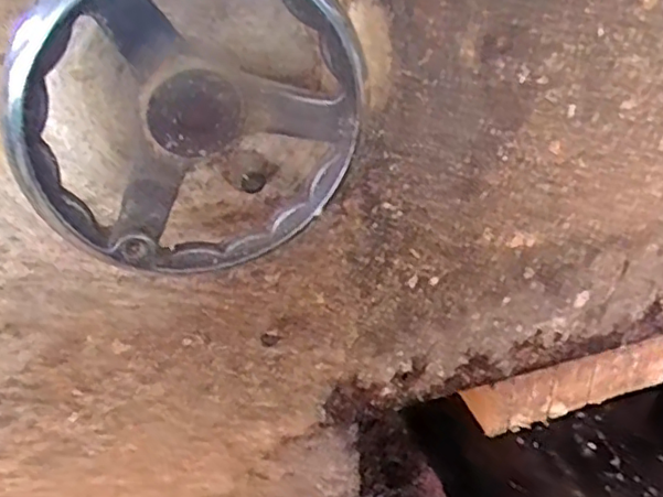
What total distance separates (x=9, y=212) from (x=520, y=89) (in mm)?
307

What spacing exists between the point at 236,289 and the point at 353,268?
0.08 metres

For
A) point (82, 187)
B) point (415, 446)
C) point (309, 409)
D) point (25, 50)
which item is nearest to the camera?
point (25, 50)

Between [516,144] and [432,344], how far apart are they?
0.17m

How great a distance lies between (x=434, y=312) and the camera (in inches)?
19.54

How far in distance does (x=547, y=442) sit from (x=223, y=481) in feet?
0.98

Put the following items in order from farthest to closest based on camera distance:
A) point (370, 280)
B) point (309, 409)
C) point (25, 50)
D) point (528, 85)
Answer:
point (309, 409) > point (370, 280) > point (528, 85) > point (25, 50)

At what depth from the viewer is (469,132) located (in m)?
0.42

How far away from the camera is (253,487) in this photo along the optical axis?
0.53m

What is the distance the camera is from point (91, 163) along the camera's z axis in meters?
0.35

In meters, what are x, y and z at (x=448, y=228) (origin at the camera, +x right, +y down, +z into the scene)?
(0.080, -0.014, 0.459)

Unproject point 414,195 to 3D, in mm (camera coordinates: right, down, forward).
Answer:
(53, -34, 433)

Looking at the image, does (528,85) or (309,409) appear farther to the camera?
(309,409)

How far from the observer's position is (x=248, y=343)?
459 millimetres

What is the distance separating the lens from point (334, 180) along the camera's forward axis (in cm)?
34.2

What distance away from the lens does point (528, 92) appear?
419 millimetres

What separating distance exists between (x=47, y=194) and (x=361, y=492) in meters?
0.41

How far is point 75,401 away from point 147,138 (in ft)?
0.69

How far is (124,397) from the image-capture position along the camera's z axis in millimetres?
450

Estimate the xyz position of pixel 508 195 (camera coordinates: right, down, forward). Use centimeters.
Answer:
(12.0, -3.6, 46.0)

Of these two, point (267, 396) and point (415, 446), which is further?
point (415, 446)

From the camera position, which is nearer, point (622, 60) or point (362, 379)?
point (622, 60)

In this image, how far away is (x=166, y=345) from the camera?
0.44m
